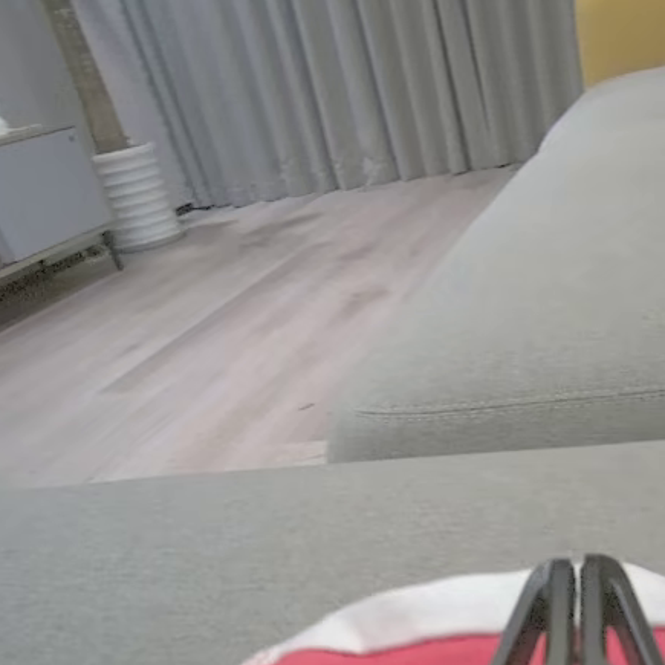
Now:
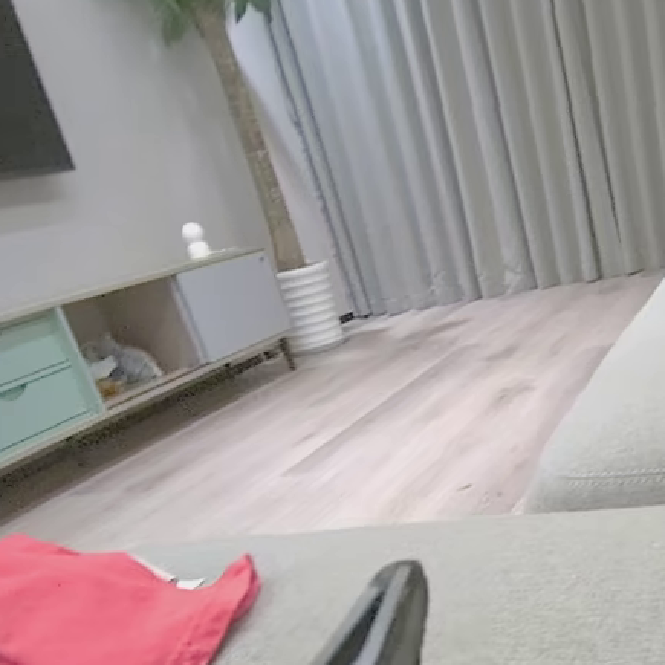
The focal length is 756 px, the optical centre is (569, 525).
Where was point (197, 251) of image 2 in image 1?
out of view
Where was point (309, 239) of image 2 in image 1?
[131, 116]
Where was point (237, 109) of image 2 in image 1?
out of view
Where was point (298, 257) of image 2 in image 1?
[119, 137]
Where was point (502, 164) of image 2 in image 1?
[354, 36]
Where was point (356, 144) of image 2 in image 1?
[184, 5]
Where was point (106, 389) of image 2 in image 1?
out of view
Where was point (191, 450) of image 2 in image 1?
out of view
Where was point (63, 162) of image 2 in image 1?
out of view
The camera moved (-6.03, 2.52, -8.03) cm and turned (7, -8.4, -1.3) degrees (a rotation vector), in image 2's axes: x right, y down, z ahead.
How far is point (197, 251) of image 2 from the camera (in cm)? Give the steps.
Same point in image 1: out of view, so can't triangulate
Depth: about 289.8 cm
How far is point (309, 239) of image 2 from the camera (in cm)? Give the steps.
Same point in image 1: (131, 116)
Lens distortion: too large to triangulate
Depth: about 375.5 cm
